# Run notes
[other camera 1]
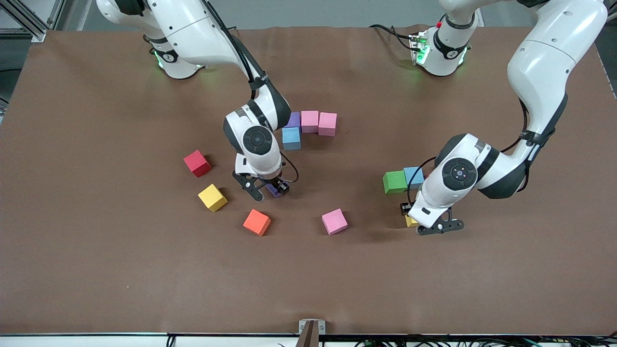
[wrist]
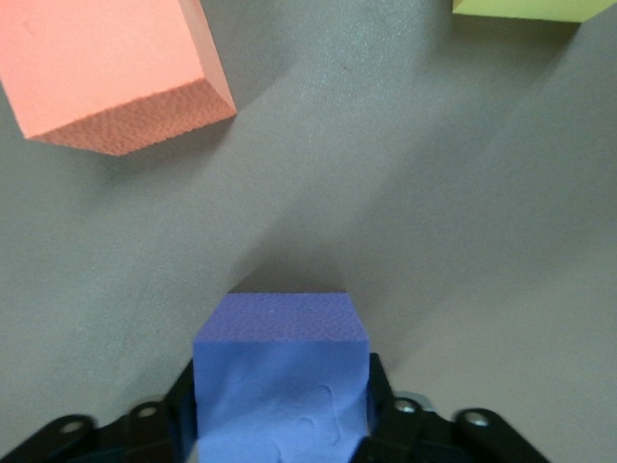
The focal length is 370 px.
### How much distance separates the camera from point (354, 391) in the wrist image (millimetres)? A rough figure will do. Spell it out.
one hundred twenty-three millimetres

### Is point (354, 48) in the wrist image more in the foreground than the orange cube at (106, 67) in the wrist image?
nope

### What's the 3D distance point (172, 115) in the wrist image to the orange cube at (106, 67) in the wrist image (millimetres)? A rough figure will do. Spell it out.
twenty-nine millimetres

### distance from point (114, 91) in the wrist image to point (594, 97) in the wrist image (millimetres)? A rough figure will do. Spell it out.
two hundred six millimetres

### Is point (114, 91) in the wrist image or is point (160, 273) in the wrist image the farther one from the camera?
point (160, 273) in the wrist image

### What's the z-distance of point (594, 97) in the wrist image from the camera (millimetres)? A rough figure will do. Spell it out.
one hundred seventy-six millimetres

